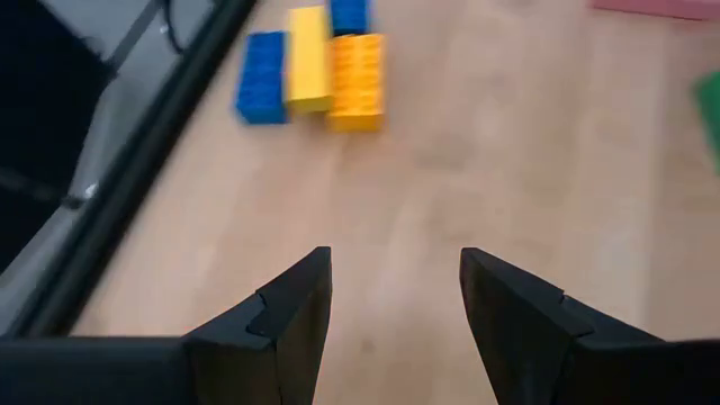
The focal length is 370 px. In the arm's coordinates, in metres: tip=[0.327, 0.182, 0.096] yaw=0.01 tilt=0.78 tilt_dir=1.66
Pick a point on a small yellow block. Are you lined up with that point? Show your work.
Small yellow block: at (356, 111)
Where the gripper would land if lowered straight down: (397, 315)
Gap right in the image ≈ -0.020 m
Gap up in the image ≈ 0.119 m
Image right, in the arm's axes = (cos(yaw), sin(yaw)) = (cos(0.01), sin(0.01)) = (1.000, 0.010)
Image up, in the arm's axes = (-sin(yaw), cos(yaw)) = (-0.010, 1.000)
Move = gap right · image right + gap up · image up = -0.020 · (1.000, 0.010) + 0.119 · (-0.010, 1.000) = (-0.021, 0.119) m
Goal = tip + move = (0.327, 0.182) + (-0.021, 0.119) = (0.306, 0.301) m
Length of the move = √((-0.021)² + 0.119²) = 0.121 m
Lined up (within 0.02 m)? 0.121 ≥ 0.02, so no
